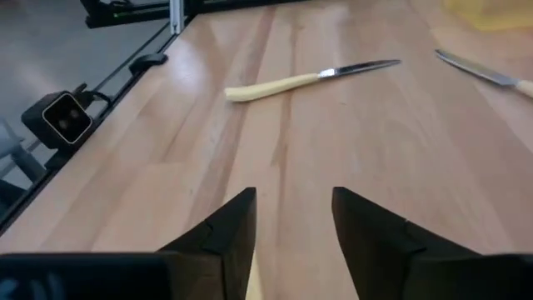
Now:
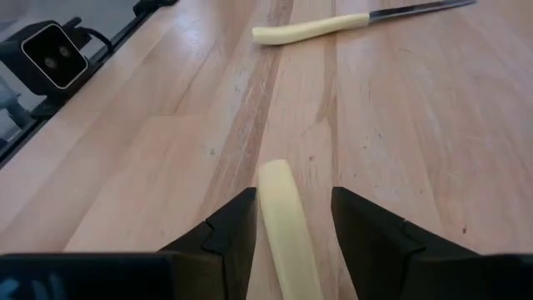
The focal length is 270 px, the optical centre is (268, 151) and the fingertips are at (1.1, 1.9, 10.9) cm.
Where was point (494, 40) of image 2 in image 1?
[408, 95]
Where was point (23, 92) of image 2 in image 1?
[36, 144]
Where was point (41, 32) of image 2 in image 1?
[57, 101]
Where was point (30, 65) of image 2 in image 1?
[47, 127]
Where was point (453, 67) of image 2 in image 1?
[376, 117]
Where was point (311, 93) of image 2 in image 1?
[269, 142]
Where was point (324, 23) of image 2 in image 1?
[283, 82]
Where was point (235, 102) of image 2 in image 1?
[210, 151]
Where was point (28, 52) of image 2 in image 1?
[47, 118]
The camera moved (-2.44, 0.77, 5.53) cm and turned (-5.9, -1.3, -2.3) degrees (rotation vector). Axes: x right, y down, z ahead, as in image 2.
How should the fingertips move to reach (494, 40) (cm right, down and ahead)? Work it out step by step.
Match in image 1: (408, 95)
Lens distortion: small
Without the rotation = (408, 95) rotated by (5.9, 1.3, 2.3) degrees = (423, 70)
Disparity in x = 423 - 494 = -71 px
Pixels from centre = 423 - 268 = 155 px
Depth = (focal length * move right - pixels from centre * move ahead) / disparity = (270 * (-2.44) - 155 * 5.53) / (-71) = (-658.8 - 857.15) / (-71) = -1515.95 / (-71) = 21.4 cm
Right of the camera: about 18.1 cm
Down from the camera: about -8.9 cm
From the fingertips = (right, down, depth) - fingertips = (18.1, -8.9, 21.4) - (1.1, 1.9, 10.9) = (17.0, -10.8, 10.5) cm
Would closing now pinch that exact spot? no
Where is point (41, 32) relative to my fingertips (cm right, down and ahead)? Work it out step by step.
Match in image 1: (57, 101)
Lens distortion: small
Without the rotation = (57, 101) rotated by (5.9, 1.3, 2.3) degrees = (64, 64)
Disparity in y = 64 - 32 = 32 px
Pixels from centre = 64 - 151 = -87 px
Depth = (focal length * move down - pixels from centre * move ahead) / disparity = (270 * 0.77 - (-87) * 5.53) / 32 = (207.9 - (-481.11)) / 32 = 689.01 / 32 = 21.5 cm
Right of the camera: about -18.3 cm
Down from the camera: about -9.6 cm
From the fingertips = (right, down, depth) - fingertips = (-18.3, -9.6, 21.5) - (1.1, 1.9, 10.9) = (-19.4, -11.5, 10.6) cm
Would closing now pinch that exact spot? no
